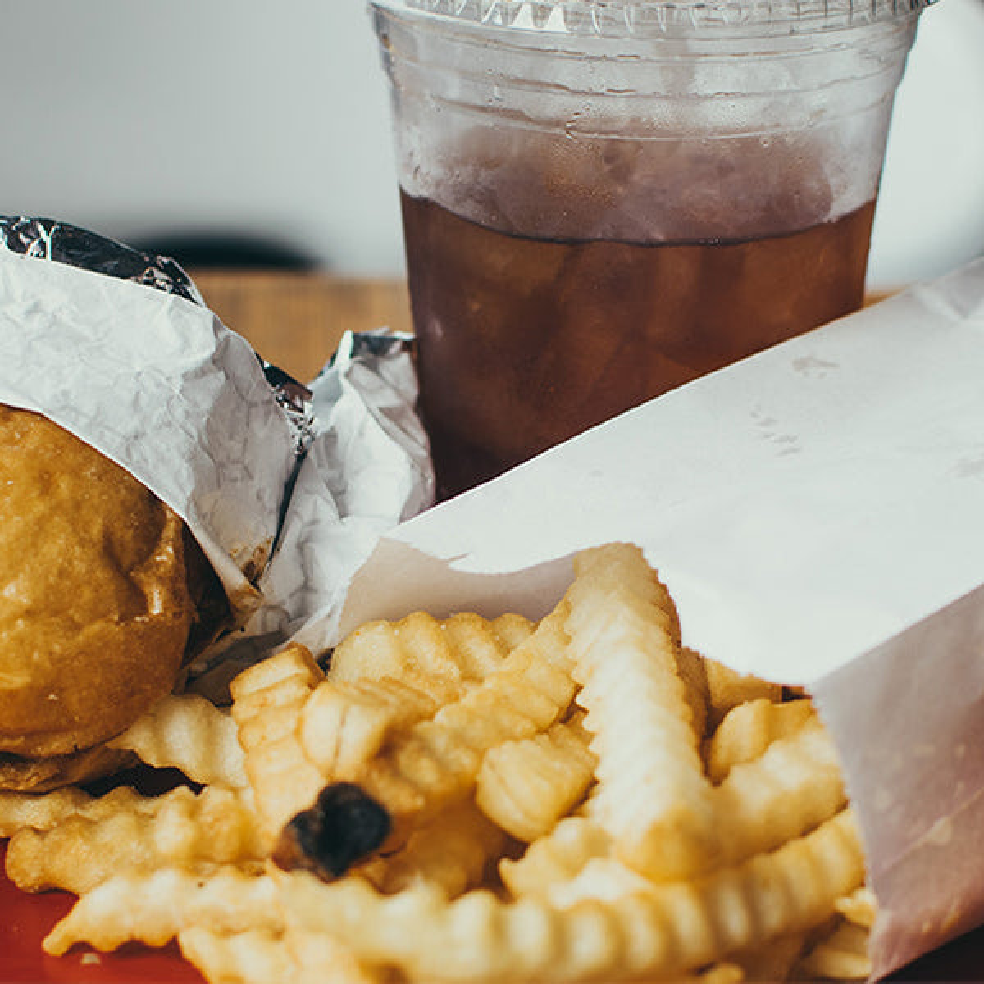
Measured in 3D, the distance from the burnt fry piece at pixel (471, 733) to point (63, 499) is 7.9 centimetres.
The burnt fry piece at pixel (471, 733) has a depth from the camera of 30.4 centimetres.
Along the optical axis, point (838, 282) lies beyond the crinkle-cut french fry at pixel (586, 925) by 13.4 centimetres.
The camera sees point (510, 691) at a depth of 31.4 centimetres.
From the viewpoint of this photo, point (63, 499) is 32.7 centimetres away.
